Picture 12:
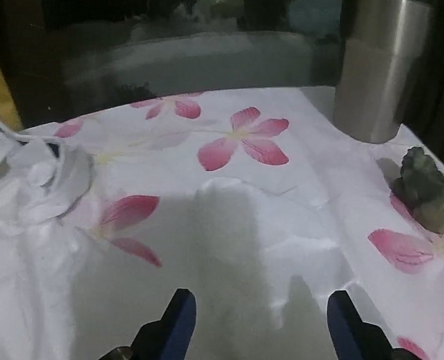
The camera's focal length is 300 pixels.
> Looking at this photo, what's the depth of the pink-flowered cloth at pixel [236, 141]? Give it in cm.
about 27.8 centimetres
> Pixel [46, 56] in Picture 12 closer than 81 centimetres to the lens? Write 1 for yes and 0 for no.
1
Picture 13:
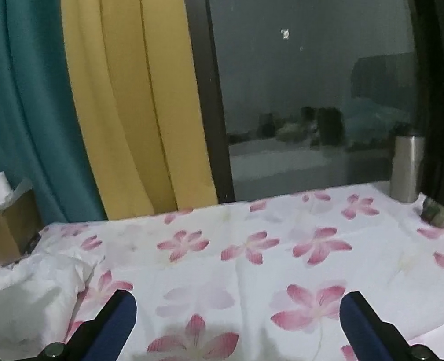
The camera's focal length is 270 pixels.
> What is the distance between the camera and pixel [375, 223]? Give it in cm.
about 44.2 centimetres
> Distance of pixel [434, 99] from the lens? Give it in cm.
about 75.5 centimetres
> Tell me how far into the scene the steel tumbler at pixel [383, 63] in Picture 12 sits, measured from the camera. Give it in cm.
about 22.0 centimetres
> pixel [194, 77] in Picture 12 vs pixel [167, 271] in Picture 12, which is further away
pixel [194, 77] in Picture 12
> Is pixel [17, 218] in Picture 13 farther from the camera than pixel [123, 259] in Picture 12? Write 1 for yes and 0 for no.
1
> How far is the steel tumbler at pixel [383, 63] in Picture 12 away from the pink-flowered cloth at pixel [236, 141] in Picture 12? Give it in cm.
about 15.1 centimetres
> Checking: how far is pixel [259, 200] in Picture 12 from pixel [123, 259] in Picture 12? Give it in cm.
about 10.3 centimetres
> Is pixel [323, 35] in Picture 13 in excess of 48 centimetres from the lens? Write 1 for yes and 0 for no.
1
